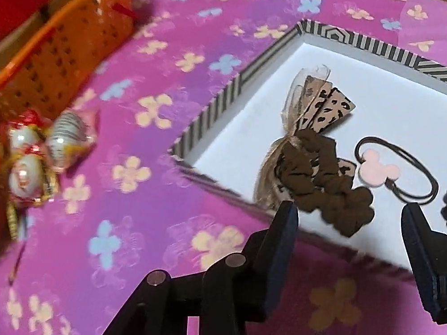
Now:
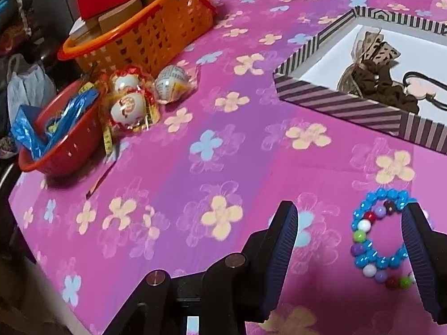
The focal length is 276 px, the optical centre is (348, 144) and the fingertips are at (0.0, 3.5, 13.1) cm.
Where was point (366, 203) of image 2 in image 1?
out of view
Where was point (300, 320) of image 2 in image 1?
out of view
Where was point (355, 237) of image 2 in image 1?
out of view
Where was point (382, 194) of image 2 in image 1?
out of view
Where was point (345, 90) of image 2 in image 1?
[265, 198]
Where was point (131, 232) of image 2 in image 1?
out of view
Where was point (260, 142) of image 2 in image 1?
[162, 252]
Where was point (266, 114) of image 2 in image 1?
[169, 203]
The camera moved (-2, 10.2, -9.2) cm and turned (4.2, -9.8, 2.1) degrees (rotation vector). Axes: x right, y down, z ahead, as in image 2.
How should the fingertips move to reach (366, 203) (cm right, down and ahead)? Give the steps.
In image 1: out of view, so can't triangulate
Depth by eye ≈ 21.7 cm
Right of the camera = (x − centre x) × depth / focal length = (366 − 348) × 21.7 / 276 = 1.4 cm
Down from the camera = (y − centre y) × depth / focal length = (203 − 144) × 21.7 / 276 = 4.6 cm
Offset = (right, down, depth) − fingertips = (1.4, 4.6, 21.7) − (0.0, 3.5, 13.1) = (1.4, 1.1, 8.6) cm
Would the fingertips close on that exact spot? no
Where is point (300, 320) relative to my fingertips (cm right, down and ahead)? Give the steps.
In image 1: out of view, so can't triangulate
Depth by eye ≈ 15.9 cm
Right of the camera ≈ -3.3 cm
Down from the camera ≈ 12.1 cm
Offset = (right, down, depth) − fingertips = (-3.3, 12.1, 15.9) − (0.0, 3.5, 13.1) = (-3.3, 8.6, 2.8) cm
Would the fingertips close on that exact spot? no
